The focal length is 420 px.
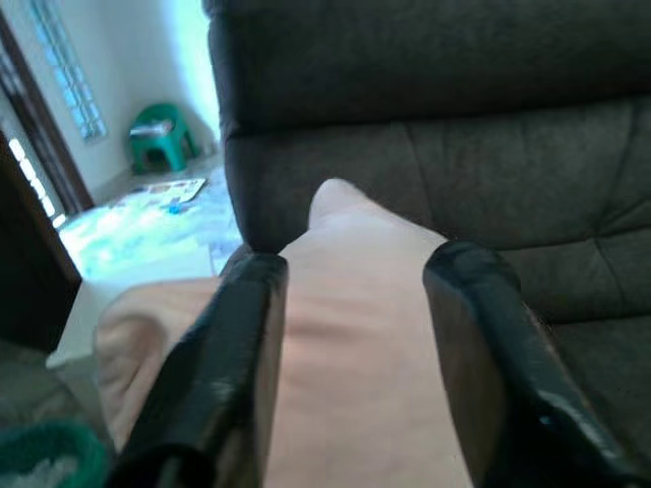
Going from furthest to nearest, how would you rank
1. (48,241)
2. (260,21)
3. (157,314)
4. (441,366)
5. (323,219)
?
(48,241) → (260,21) → (323,219) → (157,314) → (441,366)

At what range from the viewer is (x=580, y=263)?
59.7 cm

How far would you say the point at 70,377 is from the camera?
0.837 meters

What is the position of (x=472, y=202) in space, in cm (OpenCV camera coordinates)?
(20.0, -5.2, 57.2)

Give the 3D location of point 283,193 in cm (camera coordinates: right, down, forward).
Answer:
(-6.4, -6.6, 58.4)

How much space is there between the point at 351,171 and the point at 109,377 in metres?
0.417

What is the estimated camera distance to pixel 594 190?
22.69 inches

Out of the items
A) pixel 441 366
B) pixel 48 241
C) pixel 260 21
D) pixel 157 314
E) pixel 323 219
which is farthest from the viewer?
pixel 48 241

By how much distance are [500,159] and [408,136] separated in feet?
0.430

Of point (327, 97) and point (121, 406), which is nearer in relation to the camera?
point (121, 406)

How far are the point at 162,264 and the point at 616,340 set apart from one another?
3.173 ft

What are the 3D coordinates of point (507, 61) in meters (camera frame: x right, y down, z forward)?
(0.227, -0.228, 0.524)

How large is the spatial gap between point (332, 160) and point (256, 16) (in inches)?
8.17

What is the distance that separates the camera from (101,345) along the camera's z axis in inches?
8.66

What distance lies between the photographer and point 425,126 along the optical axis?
1.879ft

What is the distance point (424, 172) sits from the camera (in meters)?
0.570

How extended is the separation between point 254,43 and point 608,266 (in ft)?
1.941

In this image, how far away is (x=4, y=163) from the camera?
88.6cm

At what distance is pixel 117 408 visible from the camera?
222mm

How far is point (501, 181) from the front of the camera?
1.867 feet

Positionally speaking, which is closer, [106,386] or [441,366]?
[441,366]

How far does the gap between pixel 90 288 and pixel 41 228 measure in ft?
0.578

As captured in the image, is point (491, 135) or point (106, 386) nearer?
point (106, 386)
